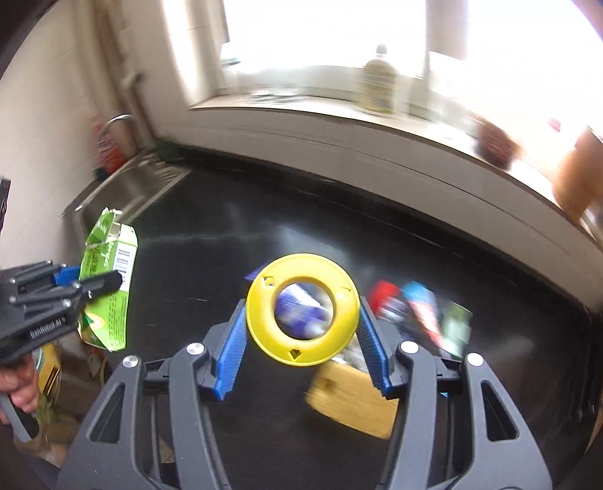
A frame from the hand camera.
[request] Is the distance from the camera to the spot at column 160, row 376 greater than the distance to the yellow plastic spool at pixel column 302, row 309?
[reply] No.
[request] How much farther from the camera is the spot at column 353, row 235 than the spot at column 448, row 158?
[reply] 118 millimetres.
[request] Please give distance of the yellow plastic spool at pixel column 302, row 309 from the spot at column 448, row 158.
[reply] 322 millimetres.
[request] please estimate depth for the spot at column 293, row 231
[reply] 435 millimetres.
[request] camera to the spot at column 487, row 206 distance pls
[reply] 297 millimetres.
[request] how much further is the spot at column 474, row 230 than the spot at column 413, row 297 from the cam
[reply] 66 millimetres.
